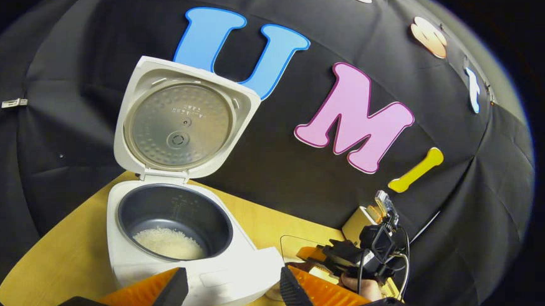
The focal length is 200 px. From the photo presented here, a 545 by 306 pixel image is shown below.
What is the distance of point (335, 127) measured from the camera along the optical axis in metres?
0.580

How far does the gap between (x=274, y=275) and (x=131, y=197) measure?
0.891 ft

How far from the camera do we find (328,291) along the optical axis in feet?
0.298

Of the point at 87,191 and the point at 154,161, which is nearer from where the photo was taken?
the point at 154,161

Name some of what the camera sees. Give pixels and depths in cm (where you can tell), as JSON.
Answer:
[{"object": "yellow worktop", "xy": [67, 258]}, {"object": "rice cooker", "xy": [186, 245], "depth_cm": 33.0}]

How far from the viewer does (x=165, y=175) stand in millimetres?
359

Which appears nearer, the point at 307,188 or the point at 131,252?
the point at 131,252

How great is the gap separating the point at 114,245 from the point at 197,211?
0.214 m

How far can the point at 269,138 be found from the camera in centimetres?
59.2

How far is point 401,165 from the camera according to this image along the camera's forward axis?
2.114ft

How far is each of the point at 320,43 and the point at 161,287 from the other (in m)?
0.612

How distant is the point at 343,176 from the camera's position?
0.680 m

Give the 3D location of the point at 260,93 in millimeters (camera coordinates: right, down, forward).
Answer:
(-27, -183, 516)

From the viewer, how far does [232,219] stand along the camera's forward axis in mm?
350

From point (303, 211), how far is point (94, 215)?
2.342 ft

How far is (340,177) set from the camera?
2.246 feet

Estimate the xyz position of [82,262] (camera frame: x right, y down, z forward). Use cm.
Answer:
(-34.4, 21.7, 18.5)

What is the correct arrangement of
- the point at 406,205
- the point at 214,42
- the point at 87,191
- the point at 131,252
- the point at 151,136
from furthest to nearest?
the point at 406,205 > the point at 87,191 > the point at 214,42 > the point at 151,136 > the point at 131,252
